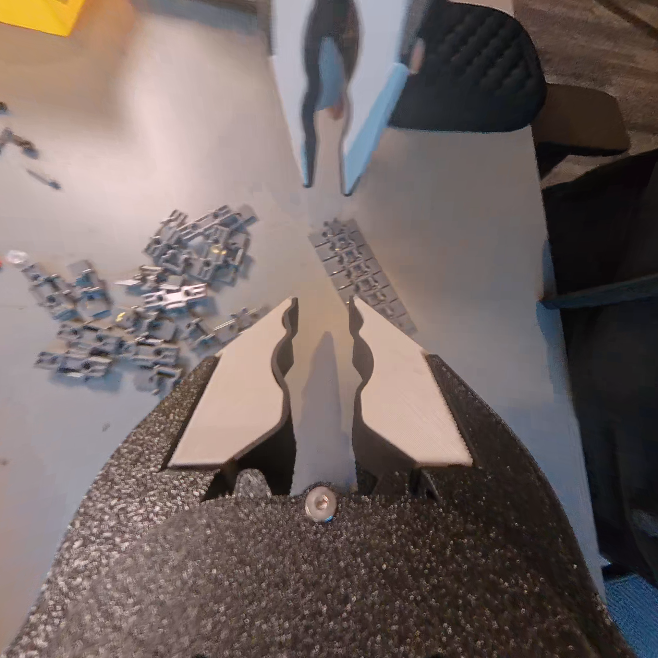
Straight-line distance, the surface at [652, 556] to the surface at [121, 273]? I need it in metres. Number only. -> 0.377
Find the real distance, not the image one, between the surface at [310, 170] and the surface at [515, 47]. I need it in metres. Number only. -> 0.252
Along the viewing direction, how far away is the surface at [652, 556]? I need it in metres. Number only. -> 0.169
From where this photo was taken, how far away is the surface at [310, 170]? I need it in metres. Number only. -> 0.176
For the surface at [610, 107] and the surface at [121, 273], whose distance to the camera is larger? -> surface at [610, 107]
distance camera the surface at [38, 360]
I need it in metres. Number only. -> 0.157
